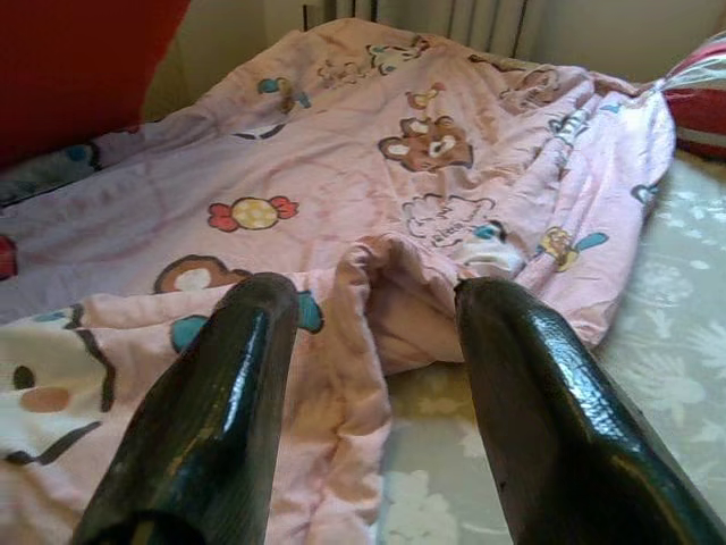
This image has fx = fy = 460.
**Is point [119, 167] further away from the camera than point [408, 74]? True or false?**
False.

**Can you tell me which is farther away, point [404, 312] or point [406, 73]?**
point [406, 73]

**camera to point [689, 310] distance pls
(Unit: mm) Digits only.**
558

